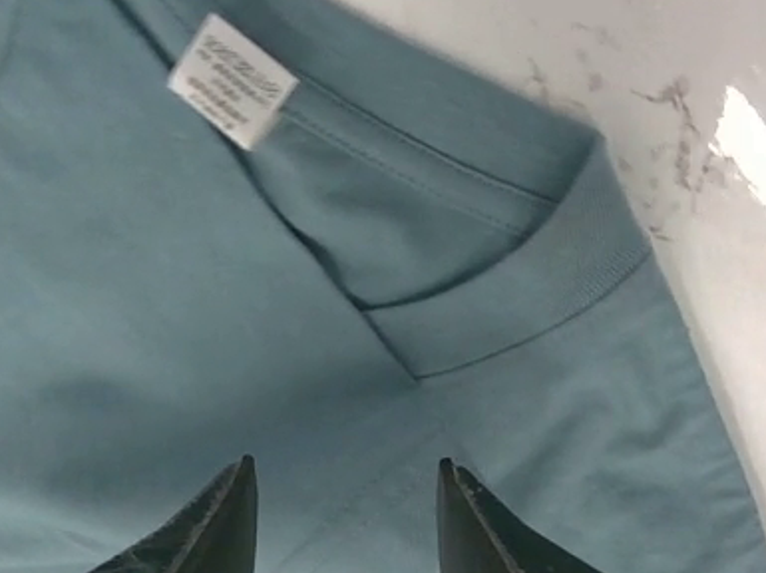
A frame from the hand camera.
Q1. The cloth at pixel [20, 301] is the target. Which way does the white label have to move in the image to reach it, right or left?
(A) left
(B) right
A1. A

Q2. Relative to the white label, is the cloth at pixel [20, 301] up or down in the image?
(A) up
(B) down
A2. B

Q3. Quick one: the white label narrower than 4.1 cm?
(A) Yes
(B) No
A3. A

